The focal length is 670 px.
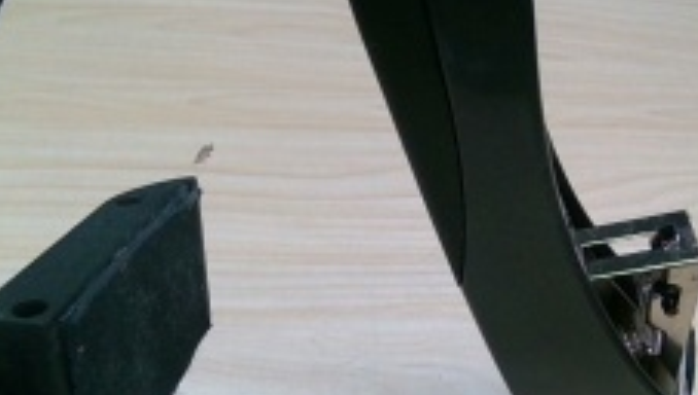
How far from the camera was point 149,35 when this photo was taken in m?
0.399

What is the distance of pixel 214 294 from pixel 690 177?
0.275m

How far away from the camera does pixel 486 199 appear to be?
102mm

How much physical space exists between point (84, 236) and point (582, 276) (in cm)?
7.8

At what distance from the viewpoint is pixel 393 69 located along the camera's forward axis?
0.293ft

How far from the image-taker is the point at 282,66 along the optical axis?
0.394 m

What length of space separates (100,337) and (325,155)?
0.274 m

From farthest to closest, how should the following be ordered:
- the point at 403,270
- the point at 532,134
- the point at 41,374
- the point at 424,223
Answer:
the point at 424,223 > the point at 403,270 > the point at 532,134 > the point at 41,374

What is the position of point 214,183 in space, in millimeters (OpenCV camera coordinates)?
(-62, -6, 324)

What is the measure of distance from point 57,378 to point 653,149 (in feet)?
1.262

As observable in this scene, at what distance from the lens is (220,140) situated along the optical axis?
346 mm

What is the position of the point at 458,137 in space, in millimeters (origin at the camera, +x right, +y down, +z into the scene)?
(16, -8, 94)

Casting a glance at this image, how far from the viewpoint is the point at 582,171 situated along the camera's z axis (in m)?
0.365

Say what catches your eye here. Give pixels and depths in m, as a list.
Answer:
- chrome staple channel (643, 263): 0.131 m

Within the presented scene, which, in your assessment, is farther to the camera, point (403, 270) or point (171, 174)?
point (171, 174)

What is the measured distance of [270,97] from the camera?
1.226 ft

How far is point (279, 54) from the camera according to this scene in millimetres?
404

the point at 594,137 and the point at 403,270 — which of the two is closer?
the point at 403,270
